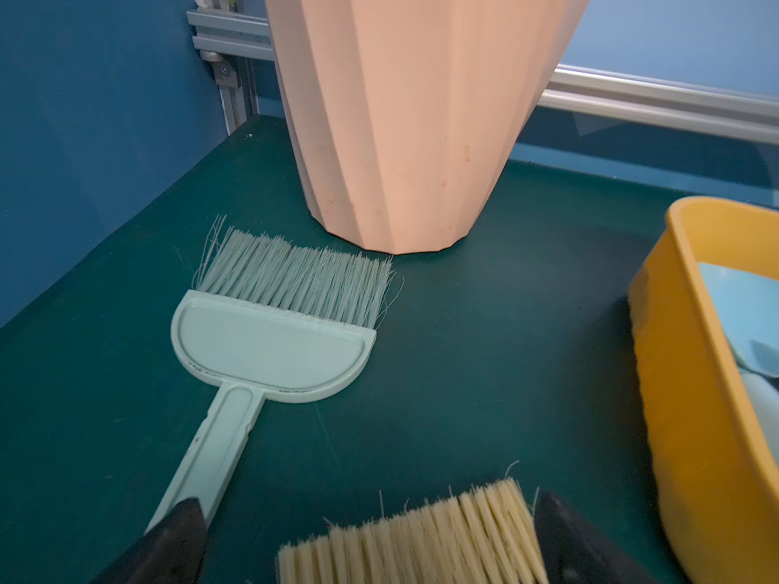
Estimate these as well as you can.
Let me know the depth of the yellow box at <684, 379>.
5.8 inches.

L/R offset to the peach flowerpot at <404, 115> from the tips?
Right: 0.7 inches.

What is the fingertip distance to the grey-green brush at <274, 347>?
4.0 inches.

how far ahead along the gripper direction is the peach flowerpot at <404, 115>
5.1 inches.

Should the end effector go left or right so it's aligned with the yellow box at <684, 379>?
Right.

In the gripper's frame of reference, is the peach flowerpot at <404, 115> up or down from the jaws' axis, and how much?
Up: 3.5 inches.

